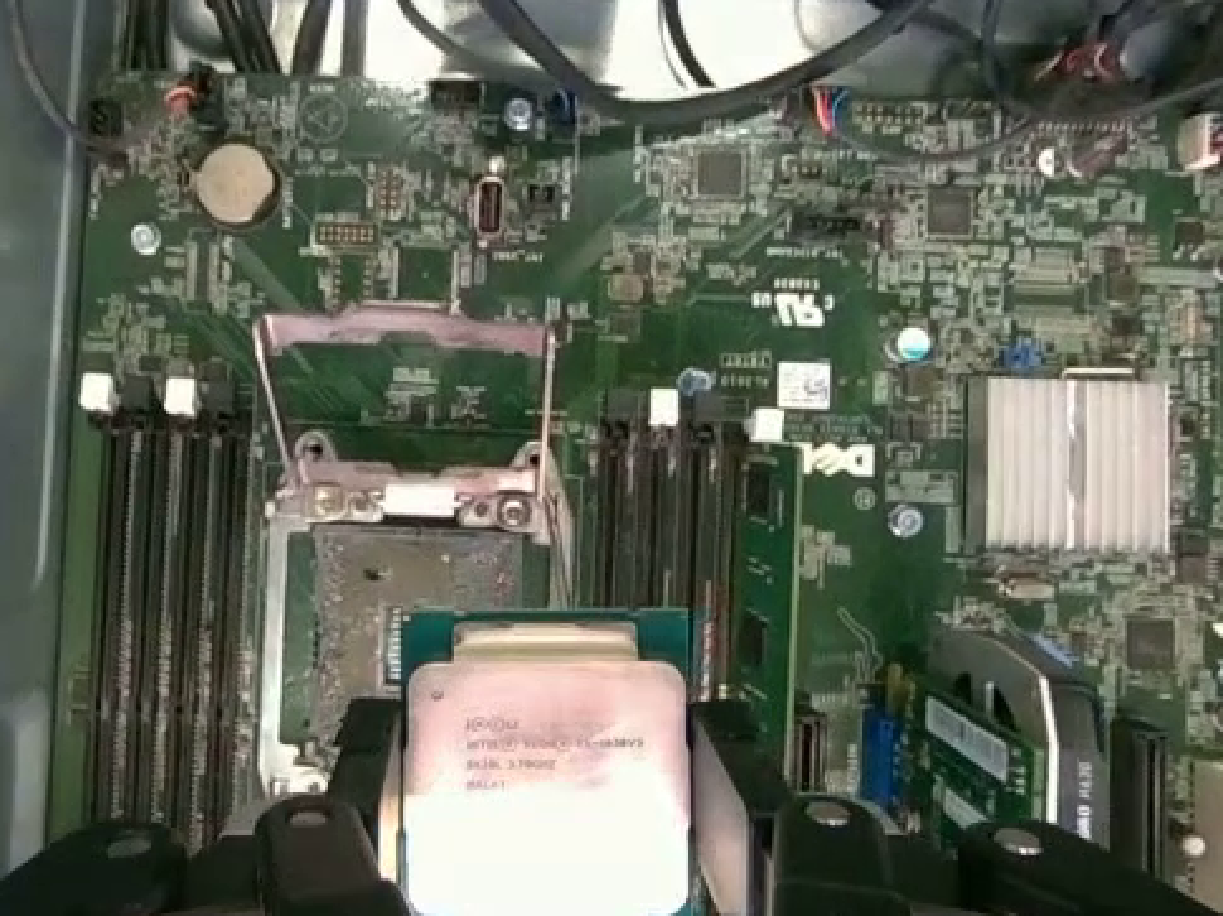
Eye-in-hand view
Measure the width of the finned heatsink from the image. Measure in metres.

0.047 meters

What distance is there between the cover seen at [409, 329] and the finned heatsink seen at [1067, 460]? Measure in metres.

0.163 meters

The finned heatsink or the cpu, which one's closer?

the cpu

